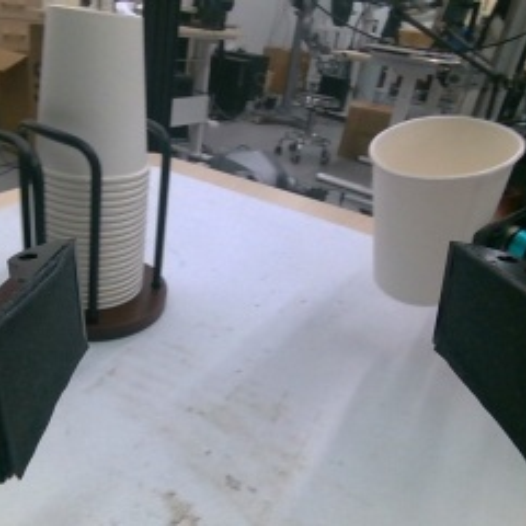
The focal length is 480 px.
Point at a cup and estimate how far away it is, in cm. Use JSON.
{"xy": [443, 158], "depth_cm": 28.2}
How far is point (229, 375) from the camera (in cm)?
30.4
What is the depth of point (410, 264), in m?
0.267
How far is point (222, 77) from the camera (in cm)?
374.3
